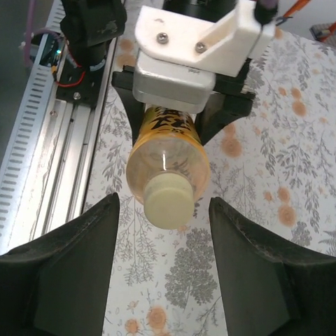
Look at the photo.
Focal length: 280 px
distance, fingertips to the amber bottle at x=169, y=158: 4 centimeters
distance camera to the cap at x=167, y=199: 16 centimeters
